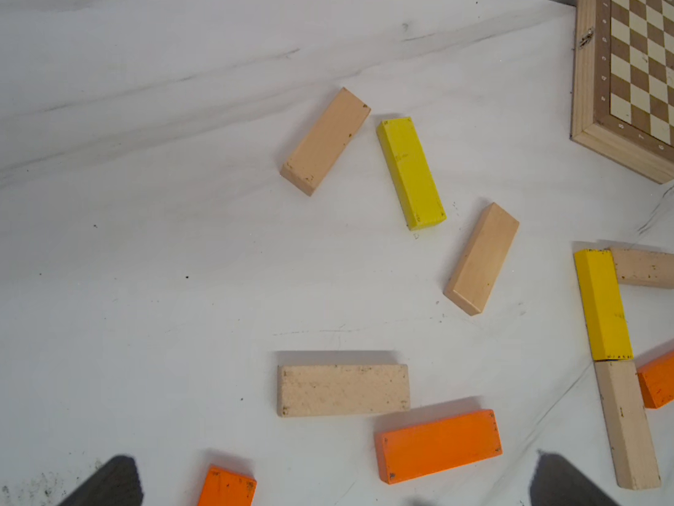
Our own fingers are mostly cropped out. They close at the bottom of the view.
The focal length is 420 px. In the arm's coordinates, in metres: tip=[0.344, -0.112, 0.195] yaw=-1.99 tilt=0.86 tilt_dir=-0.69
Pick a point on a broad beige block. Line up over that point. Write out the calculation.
Broad beige block: at (317, 389)
Where the gripper would land: (253, 434)
Error right in the image ≈ 0.037 m
Error up in the image ≈ 0.024 m
Image right, in the arm's axes = (cos(yaw), sin(yaw)) = (cos(-1.99), sin(-1.99)) = (-0.407, -0.913)
Image up, in the arm's axes = (-sin(yaw), cos(yaw)) = (0.913, -0.407)
Move = error right * image right + error up * image up = 0.037 * (-0.407, -0.913) + 0.024 * (0.913, -0.407) = (0.007, -0.044) m
Goal = tip + move = (0.344, -0.112) + (0.007, -0.044) = (0.351, -0.156) m
Length of the move = sqrt(0.007^2 + (-0.044)^2) = 0.045 m
Lined up to begin with (within 0.02 m)? 0.045 >= 0.02, so no
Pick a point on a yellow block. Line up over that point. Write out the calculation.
Yellow block: at (424, 210)
Where the gripper would land: (253, 434)
Error right in the image ≈ 0.122 m
Error up in the image ≈ 0.149 m
Image right, in the arm's axes = (cos(yaw), sin(yaw)) = (cos(-1.99), sin(-1.99)) = (-0.407, -0.913)
Image up, in the arm's axes = (-sin(yaw), cos(yaw)) = (0.913, -0.407)
Move = error right * image right + error up * image up = 0.122 * (-0.407, -0.913) + 0.149 * (0.913, -0.407) = (0.086, -0.172) m
Goal = tip + move = (0.344, -0.112) + (0.086, -0.172) = (0.430, -0.284) m
Length of the move = sqrt(0.086^2 + (-0.172)^2) = 0.192 m
Lined up to begin with (within 0.02 m)? 0.192 >= 0.02, so no
